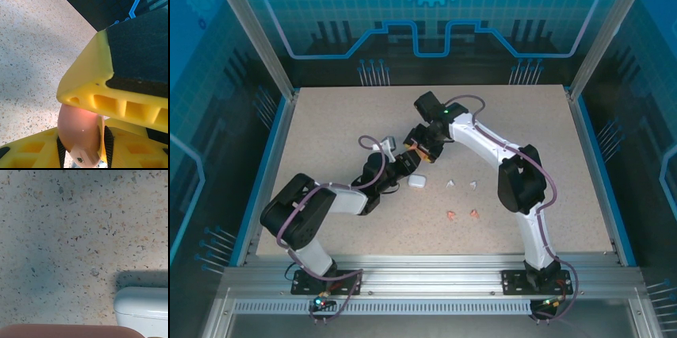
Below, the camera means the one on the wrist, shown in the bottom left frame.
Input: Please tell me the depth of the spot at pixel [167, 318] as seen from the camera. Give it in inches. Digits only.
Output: 6.6
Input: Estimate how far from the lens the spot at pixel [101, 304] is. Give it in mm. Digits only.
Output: 213
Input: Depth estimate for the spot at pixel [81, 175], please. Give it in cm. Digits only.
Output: 16.9
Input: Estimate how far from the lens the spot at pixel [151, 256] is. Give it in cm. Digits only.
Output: 17.5
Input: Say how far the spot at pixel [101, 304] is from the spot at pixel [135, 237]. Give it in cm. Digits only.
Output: 7.2
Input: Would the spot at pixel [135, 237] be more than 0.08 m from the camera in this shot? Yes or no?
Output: Yes
